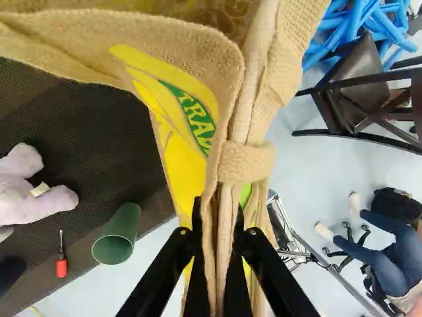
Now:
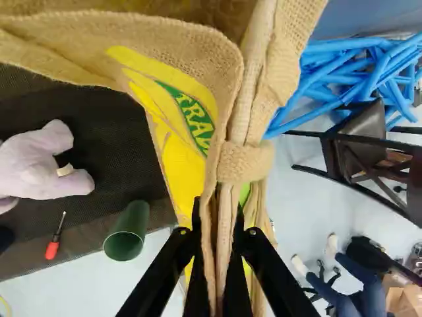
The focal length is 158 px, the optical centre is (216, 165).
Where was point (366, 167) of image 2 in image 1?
[368, 112]
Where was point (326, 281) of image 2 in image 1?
[356, 241]
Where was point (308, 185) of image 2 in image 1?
[315, 149]
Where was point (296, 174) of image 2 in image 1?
[298, 140]
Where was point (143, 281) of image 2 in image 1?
on the gripper
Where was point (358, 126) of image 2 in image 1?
[350, 70]
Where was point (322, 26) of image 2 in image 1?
out of view
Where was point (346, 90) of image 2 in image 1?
[330, 35]
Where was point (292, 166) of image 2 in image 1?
[292, 134]
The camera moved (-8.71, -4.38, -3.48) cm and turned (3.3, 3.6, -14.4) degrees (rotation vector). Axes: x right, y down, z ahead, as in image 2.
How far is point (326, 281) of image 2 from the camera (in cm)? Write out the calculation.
In image 1: (356, 241)
Lens distortion: small
Without the rotation = (356, 241) rotated by (-3.3, -3.6, 14.4) degrees = (320, 280)
Parallax in x = 320 - 326 = -6 px, too small to triangulate
Depth by eye ≈ 187.2 cm
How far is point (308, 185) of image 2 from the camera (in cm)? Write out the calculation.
In image 1: (315, 149)
Lens distortion: small
Without the rotation = (315, 149) rotated by (-3.3, -3.6, 14.4) degrees = (302, 181)
Parallax in x = 302 - 308 = -6 px, too small to triangulate
Depth by eye ≈ 150.8 cm
